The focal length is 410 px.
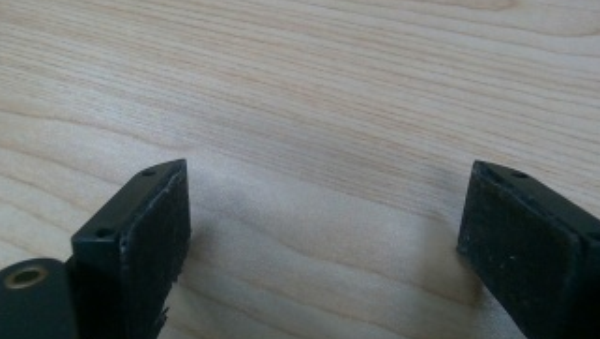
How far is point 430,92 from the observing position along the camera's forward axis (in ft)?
0.430

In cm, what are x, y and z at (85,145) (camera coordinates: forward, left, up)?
(11.9, 6.4, 0.7)

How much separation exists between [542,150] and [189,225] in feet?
0.337

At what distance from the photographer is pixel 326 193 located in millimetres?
114

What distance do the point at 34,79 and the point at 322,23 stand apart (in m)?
0.099

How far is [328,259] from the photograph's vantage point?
4.13 inches

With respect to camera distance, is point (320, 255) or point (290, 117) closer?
point (320, 255)

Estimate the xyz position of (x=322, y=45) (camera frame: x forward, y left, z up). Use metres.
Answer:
(0.140, -0.008, 0.042)

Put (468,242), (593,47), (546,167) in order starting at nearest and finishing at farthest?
(468,242) < (546,167) < (593,47)

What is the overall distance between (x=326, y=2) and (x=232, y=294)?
10.8 centimetres

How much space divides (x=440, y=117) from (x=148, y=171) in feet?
0.289

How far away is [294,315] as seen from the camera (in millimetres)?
98

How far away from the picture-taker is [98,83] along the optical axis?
130 mm

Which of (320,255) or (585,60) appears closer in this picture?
(320,255)

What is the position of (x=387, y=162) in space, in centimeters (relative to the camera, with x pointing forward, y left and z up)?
(11.9, -2.5, 0.2)

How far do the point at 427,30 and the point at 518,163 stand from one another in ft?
0.184

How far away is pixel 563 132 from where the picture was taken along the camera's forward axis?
12.5 centimetres

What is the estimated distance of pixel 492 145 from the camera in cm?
12.2

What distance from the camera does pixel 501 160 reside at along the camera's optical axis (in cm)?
12.0

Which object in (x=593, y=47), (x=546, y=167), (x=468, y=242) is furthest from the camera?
(x=593, y=47)

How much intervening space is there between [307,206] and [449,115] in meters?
0.054

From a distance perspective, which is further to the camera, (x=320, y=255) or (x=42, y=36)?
(x=42, y=36)

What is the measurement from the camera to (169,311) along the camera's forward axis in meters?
0.098
